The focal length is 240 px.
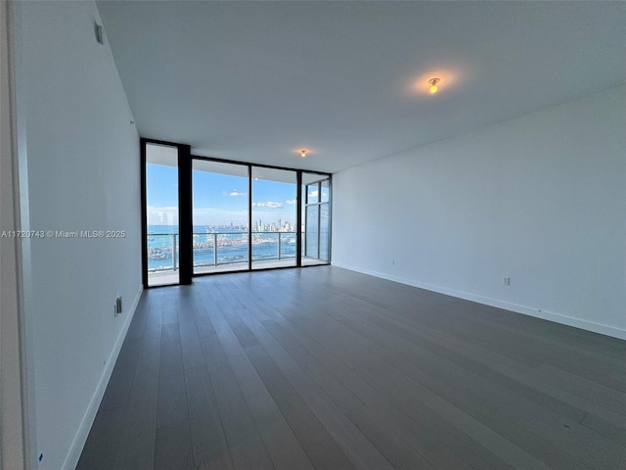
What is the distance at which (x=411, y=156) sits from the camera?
15.3ft

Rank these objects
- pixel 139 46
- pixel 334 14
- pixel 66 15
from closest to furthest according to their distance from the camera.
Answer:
pixel 66 15 → pixel 334 14 → pixel 139 46

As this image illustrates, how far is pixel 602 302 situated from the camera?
2.61m

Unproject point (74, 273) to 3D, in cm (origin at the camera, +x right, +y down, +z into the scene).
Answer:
(-125, 20, 125)

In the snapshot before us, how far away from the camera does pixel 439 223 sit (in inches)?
164

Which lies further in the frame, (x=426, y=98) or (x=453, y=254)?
(x=453, y=254)

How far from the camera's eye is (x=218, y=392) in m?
1.62

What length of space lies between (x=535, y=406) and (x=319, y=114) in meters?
3.40

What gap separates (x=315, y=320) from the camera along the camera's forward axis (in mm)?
2828

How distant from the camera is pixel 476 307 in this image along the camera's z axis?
3.40 meters

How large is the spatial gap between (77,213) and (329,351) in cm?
203

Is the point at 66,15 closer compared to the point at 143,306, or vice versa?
the point at 66,15

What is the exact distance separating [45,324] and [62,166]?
2.31 ft

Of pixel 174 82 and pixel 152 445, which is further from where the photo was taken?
pixel 174 82

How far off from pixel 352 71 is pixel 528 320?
11.7 feet

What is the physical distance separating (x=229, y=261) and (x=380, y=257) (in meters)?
3.86

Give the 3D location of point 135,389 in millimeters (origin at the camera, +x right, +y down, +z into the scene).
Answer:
(-1219, 1058, 1632)

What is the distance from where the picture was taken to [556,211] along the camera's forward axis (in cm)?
293

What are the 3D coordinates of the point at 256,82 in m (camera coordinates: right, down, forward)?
(-0.58, -1.57, 2.45)

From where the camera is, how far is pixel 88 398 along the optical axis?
4.41 feet

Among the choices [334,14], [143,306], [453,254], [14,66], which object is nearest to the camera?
[14,66]

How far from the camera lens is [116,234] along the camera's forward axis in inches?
86.4

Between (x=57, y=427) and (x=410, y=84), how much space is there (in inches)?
136
